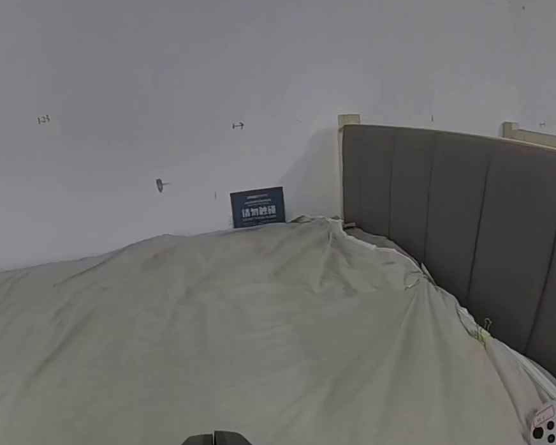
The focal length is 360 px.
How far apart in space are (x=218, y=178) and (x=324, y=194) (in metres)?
0.37

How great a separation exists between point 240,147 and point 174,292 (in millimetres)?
581

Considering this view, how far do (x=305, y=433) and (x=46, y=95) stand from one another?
1.15m

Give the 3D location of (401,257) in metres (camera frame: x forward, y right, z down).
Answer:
(0.723, 0.255, 0.066)

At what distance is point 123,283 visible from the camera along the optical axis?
79.4 cm

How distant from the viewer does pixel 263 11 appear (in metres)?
1.05

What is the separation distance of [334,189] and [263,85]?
1.398ft

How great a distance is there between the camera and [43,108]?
0.95 metres

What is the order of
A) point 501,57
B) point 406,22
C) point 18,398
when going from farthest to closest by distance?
point 501,57 → point 406,22 → point 18,398

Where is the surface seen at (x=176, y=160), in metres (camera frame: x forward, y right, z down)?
(1.106, -0.314, -0.201)

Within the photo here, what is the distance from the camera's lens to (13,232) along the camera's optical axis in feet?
3.28

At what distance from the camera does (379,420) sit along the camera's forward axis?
1.249 ft

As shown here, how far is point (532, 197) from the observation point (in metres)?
0.44

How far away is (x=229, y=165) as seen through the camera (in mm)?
1155

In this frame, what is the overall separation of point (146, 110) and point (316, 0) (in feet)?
2.19

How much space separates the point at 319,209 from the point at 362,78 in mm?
484

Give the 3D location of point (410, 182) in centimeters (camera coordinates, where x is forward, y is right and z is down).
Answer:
(76.3, 28.8, -9.2)

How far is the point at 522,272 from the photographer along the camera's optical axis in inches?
18.11

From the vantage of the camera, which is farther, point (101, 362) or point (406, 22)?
point (406, 22)

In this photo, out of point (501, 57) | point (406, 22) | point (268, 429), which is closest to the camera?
point (268, 429)

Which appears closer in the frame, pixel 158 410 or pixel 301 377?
pixel 158 410

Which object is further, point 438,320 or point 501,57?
point 501,57

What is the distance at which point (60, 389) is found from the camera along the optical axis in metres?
0.44
